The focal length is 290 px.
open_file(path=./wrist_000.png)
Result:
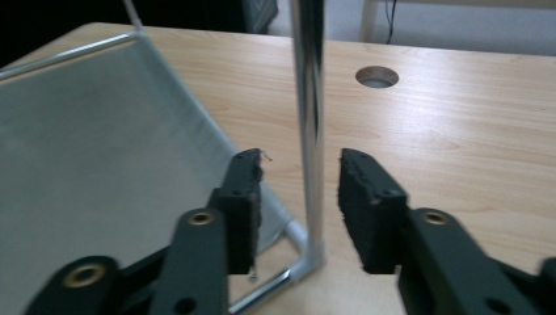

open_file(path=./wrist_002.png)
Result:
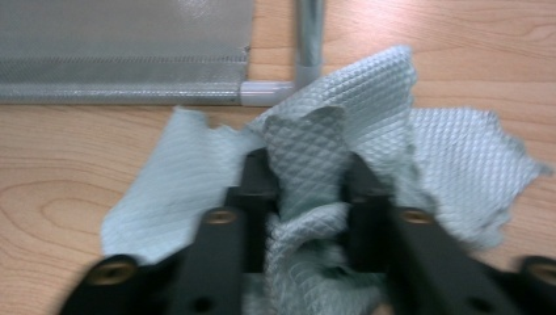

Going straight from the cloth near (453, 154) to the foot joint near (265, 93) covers 0.08 m.
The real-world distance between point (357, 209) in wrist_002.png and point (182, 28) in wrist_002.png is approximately 0.14 m.
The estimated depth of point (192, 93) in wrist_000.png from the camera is 0.34 m.
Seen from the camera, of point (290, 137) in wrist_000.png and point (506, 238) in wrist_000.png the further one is point (290, 137) in wrist_000.png.
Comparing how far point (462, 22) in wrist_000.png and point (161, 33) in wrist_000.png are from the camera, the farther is point (462, 22) in wrist_000.png.
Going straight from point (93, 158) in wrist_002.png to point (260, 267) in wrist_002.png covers 0.09 m.
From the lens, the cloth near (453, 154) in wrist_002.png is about 0.10 m away.
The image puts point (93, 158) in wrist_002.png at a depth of 0.12 m.
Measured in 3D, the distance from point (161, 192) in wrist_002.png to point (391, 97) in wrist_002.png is 0.08 m.
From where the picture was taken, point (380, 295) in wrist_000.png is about 0.17 m away.
